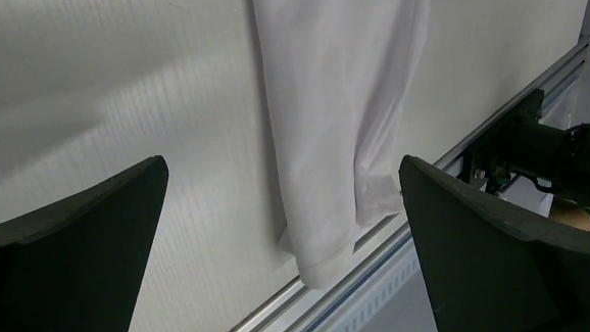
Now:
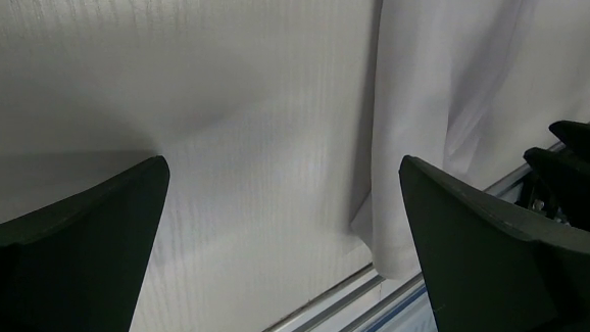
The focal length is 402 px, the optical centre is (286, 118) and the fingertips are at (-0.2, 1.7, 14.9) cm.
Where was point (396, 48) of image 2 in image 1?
[280, 104]
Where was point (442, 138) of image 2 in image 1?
[349, 161]
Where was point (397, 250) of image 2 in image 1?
[315, 266]
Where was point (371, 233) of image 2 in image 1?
[293, 252]
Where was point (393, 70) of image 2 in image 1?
[282, 122]
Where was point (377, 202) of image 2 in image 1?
[291, 229]
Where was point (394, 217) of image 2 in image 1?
[307, 239]
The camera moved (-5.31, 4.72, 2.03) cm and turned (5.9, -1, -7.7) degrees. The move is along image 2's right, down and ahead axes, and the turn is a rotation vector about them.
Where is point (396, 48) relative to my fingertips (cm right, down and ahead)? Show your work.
In image 1: (280, 104)
Lens distortion: small
With the camera's turn undone = (280, 104) rotated by (-5.9, 1, 7.7) degrees = (286, 145)
Shift in x = 286 − 396 = -110 px
Pixels from centre = 286 − 286 = 0 px
Depth = (focal length × move right − pixels from centre × move ahead) / shift = (402 × (-5.31) − 0 × 2.03) / (-110) = (-2134.62 − 0) / (-110) = -2134.62 / (-110) = 19.4 cm
Right of the camera = (x − centre x) × depth / focal length = (396 − 286) × 19.4 / 402 = 5.3 cm
Down from the camera = (y − centre y) × depth / focal length = (48 − 118) × 19.4 / 402 = -3.4 cm
Offset = (right, down, depth) − fingertips = (5.3, -3.4, 19.4) − (-0.2, 1.7, 14.9) = (5.5, -5.1, 4.5) cm
If I closed now, would that point be between the fingertips? no
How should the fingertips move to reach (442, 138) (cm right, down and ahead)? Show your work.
In image 1: (349, 161)
Lens distortion: small
With the camera's turn undone = (349, 161) rotated by (-5.9, 1, 7.7) degrees = (348, 212)
Shift in x = 348 − 442 = -94 px
Pixels from centre = 348 − 286 = 62 px
Depth = (focal length × move right − pixels from centre × move ahead) / shift = (402 × (-5.31) − 62 × 2.03) / (-94) = (-2134.62 − 125.86) / (-94) = -2260.48 / (-94) = 24.0 cm
Right of the camera = (x − centre x) × depth / focal length = (442 − 286) × 24.0 / 402 = 9.3 cm
Down from the camera = (y − centre y) × depth / focal length = (138 − 118) × 24.0 / 402 = 1.2 cm
Offset = (right, down, depth) − fingertips = (9.3, 1.2, 24.0) − (-0.2, 1.7, 14.9) = (9.5, -0.5, 9.1) cm
If I closed now, would that point be between the fingertips? no
